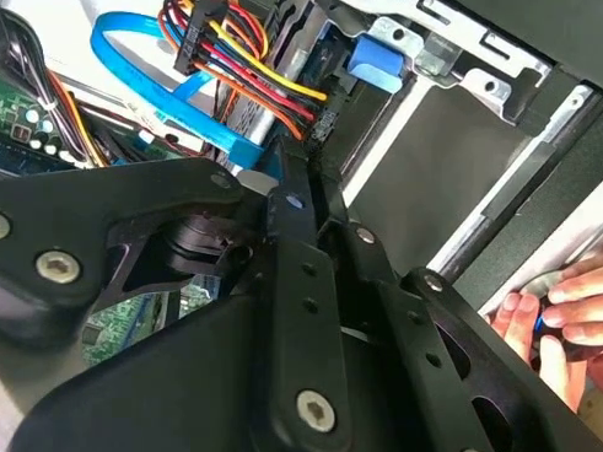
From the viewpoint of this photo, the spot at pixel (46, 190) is 7.7 centimetres away.
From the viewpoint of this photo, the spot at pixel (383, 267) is 11.6 centimetres away.
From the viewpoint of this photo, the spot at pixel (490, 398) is 10.2 centimetres away.
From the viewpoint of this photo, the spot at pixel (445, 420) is 7.4 centimetres away.
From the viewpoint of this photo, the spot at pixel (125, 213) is 8.3 centimetres away.
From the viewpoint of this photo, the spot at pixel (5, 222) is 6.8 centimetres away.
